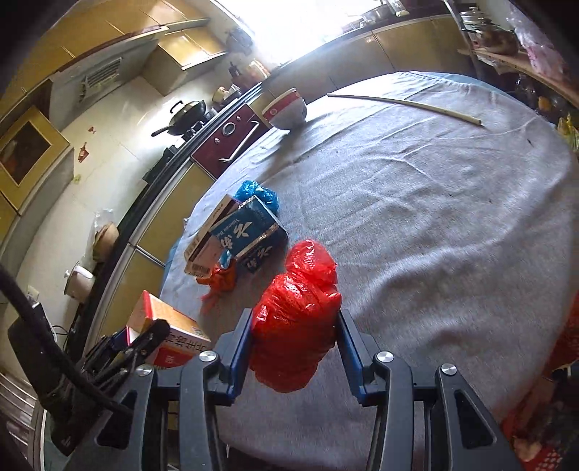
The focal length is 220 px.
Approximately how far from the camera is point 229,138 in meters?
0.928

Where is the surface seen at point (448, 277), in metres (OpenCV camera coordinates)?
(0.115, 0.016, 0.135)

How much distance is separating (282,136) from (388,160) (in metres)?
0.406

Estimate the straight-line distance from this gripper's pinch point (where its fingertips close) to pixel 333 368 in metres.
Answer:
0.065

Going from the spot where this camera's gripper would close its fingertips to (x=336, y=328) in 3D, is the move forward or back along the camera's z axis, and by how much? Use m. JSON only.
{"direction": "back", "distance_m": 0.023}

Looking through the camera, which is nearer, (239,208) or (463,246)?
(463,246)

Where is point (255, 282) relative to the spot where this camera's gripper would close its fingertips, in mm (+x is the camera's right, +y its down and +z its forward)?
(-48, -3, 143)

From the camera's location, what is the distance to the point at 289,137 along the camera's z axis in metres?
0.519

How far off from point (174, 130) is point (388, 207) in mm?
1337

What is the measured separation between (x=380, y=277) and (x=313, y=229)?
11.0cm

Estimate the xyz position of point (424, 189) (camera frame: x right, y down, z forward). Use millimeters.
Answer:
(133, -67, 191)

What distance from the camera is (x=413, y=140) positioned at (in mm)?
238

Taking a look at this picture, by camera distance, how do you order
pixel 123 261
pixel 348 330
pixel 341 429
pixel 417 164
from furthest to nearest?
pixel 123 261 > pixel 417 164 > pixel 341 429 > pixel 348 330

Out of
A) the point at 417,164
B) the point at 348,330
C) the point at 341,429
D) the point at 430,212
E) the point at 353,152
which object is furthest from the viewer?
the point at 353,152

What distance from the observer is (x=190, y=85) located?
134.9 cm

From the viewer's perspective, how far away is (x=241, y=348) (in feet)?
0.280

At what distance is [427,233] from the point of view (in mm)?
167

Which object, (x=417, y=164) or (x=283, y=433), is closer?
(x=283, y=433)

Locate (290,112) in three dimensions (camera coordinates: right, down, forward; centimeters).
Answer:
(-0.6, -35.7, 47.4)

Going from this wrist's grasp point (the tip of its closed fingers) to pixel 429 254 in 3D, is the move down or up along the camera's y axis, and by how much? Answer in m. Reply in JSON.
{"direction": "up", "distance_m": 0.038}

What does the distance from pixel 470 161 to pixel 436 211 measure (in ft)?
0.281

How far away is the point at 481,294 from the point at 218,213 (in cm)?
27.4

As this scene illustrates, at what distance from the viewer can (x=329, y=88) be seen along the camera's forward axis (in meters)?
1.165

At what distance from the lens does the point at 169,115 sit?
1.209 m

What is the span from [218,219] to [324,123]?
1.167 ft

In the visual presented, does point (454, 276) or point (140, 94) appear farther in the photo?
point (140, 94)

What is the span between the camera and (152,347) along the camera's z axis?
0.146m
